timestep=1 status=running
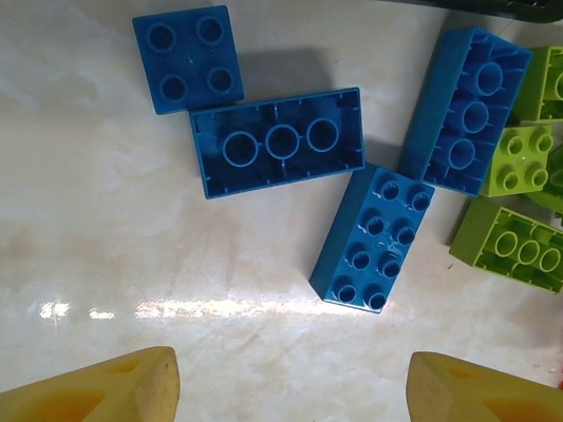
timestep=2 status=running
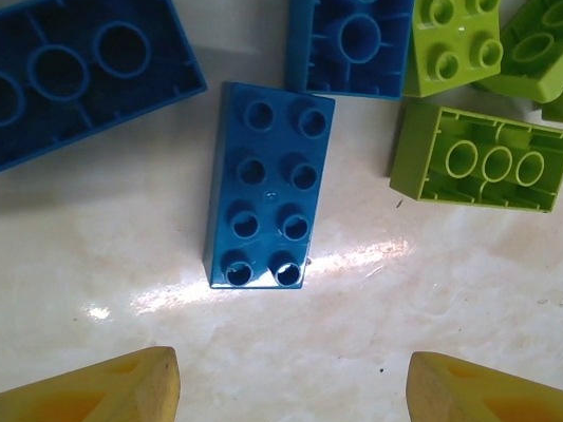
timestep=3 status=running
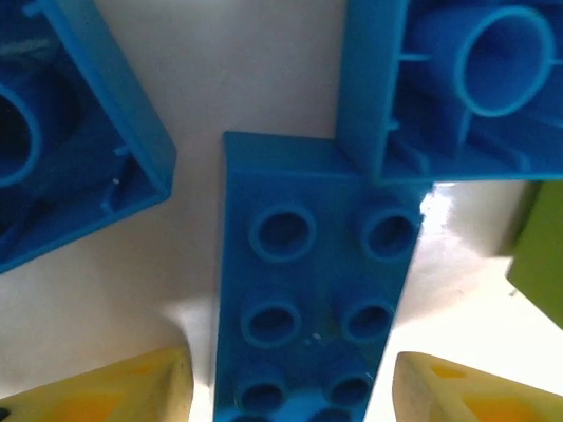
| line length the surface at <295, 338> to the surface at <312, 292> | 0.010m |
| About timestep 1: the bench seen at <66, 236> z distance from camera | 0.166m |
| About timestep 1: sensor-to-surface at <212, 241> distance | 0.182m |
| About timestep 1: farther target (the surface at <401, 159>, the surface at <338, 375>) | the surface at <338, 375> |
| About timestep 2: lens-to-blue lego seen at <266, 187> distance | 0.126m |
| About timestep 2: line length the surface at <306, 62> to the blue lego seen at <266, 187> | 0.037m |
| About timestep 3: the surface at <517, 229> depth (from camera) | 0.094m |
